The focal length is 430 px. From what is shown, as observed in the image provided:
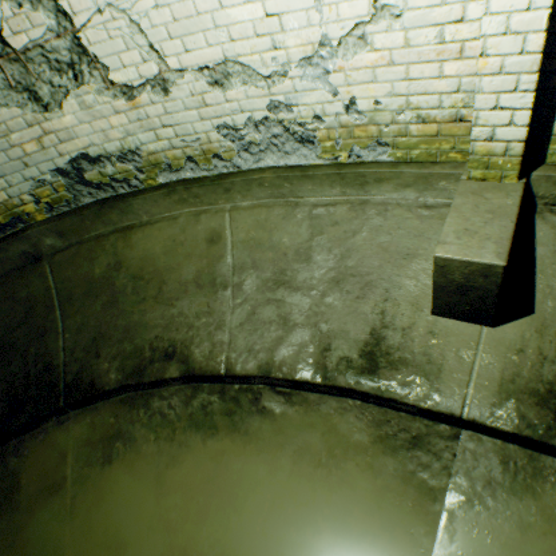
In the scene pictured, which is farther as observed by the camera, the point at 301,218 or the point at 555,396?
the point at 301,218

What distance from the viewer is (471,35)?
2.32 meters

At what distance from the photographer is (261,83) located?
2.88 metres

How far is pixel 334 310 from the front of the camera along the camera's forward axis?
9.64ft

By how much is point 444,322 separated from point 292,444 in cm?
119

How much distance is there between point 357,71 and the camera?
2669 millimetres

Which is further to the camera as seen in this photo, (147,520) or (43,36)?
(43,36)

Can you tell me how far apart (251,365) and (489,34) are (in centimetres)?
222

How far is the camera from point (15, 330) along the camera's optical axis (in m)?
3.46

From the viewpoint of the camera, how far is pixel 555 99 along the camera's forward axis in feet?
7.83

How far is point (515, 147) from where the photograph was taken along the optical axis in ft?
8.00

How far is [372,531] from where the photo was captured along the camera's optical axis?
2.14 metres

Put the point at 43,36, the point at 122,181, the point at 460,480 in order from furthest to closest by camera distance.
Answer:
the point at 122,181
the point at 43,36
the point at 460,480

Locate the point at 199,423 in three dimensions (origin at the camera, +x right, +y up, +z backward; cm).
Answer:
(-52, -96, -277)

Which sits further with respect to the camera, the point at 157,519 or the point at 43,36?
the point at 43,36

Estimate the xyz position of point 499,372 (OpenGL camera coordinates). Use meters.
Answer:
(1.22, -0.53, -2.41)

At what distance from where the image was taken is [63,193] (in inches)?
140

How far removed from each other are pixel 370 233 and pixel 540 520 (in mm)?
1888

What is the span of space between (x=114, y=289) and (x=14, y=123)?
143cm

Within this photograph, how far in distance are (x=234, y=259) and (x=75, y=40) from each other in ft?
5.96

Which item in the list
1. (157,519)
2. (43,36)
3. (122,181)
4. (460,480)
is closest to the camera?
(460,480)

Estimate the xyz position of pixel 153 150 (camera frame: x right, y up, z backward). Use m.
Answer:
(-1.00, 1.01, -3.38)

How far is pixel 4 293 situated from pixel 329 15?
3.30 m
